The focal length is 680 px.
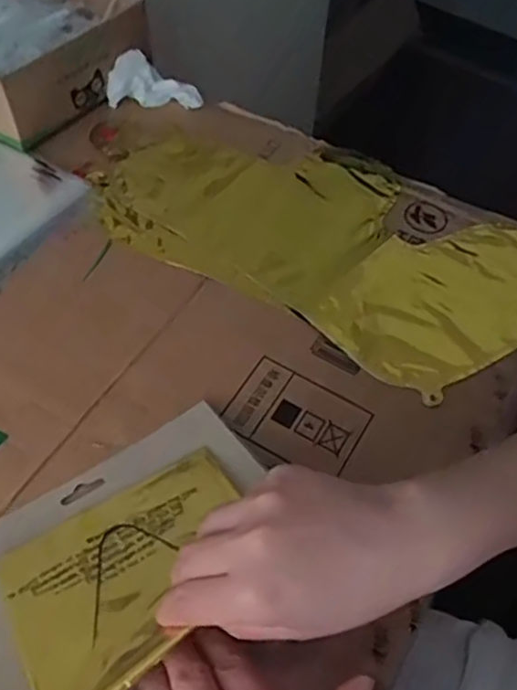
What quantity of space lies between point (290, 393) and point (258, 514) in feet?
0.623

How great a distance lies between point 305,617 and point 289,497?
0.050 meters

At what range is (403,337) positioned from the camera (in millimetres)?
524

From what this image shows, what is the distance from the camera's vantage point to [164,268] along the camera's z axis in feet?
1.781

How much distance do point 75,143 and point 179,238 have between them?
152mm

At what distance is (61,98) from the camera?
0.630m

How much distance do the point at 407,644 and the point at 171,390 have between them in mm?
223

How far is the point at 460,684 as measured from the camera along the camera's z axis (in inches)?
20.58

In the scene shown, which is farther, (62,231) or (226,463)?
(62,231)

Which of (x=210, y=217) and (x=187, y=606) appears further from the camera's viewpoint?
(x=210, y=217)

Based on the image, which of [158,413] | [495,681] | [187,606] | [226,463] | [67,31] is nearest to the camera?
[187,606]

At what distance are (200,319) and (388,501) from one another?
24.4 centimetres

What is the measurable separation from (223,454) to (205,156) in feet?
1.033

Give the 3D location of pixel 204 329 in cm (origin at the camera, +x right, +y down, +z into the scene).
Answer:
(-4.0, -1.2, 50.8)

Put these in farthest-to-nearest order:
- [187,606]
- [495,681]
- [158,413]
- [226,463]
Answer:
[495,681], [158,413], [226,463], [187,606]

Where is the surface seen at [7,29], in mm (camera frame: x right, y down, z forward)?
(-225, -283, 619)

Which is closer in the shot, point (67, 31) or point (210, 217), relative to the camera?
point (210, 217)

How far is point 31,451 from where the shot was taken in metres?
0.447

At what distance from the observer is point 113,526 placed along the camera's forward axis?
39.3 centimetres

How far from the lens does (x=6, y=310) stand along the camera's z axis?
1.692 feet

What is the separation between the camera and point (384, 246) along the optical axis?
1.883 feet

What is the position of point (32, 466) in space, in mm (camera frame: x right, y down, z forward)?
(-145, 78, 441)

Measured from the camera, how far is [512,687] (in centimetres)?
52.6
